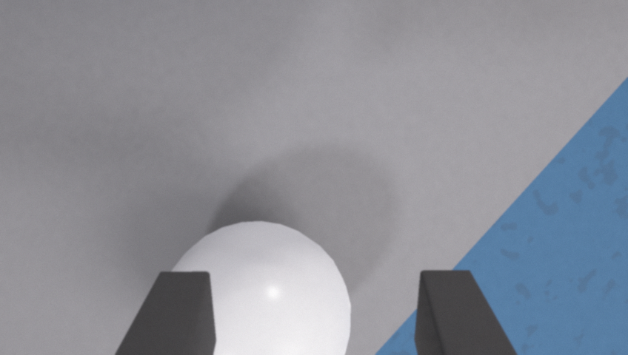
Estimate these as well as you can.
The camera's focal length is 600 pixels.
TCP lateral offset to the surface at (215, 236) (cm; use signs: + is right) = -2.8
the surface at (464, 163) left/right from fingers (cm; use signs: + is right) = +5.2
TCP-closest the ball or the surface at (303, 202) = ball
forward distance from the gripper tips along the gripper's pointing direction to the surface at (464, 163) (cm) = 10.0
